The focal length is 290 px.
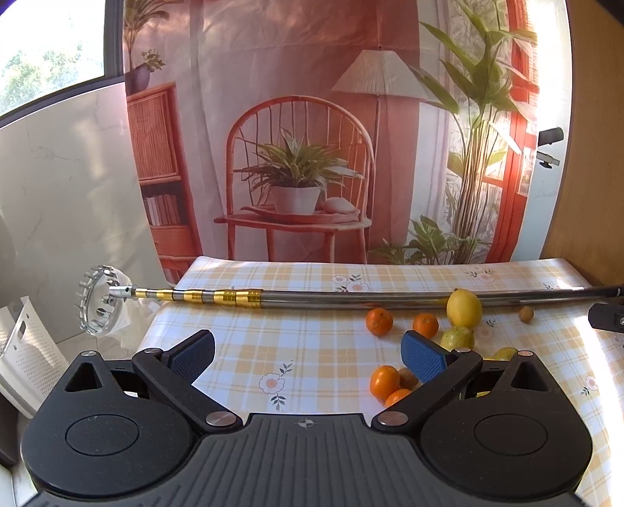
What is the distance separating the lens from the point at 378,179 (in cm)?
74.3

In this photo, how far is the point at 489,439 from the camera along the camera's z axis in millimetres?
46

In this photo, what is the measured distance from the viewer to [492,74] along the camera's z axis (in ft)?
1.707

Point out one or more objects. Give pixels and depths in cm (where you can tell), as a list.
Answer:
- white perforated bin (23, 351)
- telescopic metal fruit-picker pole (351, 298): 42.8 cm

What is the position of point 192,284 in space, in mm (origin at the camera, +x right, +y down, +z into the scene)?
(-210, 41, 512)

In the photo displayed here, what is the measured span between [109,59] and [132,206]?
2.200 feet

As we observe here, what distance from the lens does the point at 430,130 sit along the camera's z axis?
0.645 metres

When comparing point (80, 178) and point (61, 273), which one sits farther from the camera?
point (61, 273)

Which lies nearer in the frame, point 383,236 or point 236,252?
point 383,236

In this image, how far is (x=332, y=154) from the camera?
71.9 cm

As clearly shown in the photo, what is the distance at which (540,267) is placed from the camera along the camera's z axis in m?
0.512

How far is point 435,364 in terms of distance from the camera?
0.102m

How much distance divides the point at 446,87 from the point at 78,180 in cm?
124.7

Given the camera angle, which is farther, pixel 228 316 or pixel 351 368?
pixel 228 316

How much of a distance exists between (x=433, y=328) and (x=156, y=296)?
44.3 centimetres

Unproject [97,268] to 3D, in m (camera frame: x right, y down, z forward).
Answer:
(-0.437, 0.011, 0.501)

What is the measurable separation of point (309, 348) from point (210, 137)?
0.630 metres

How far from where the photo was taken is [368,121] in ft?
2.159
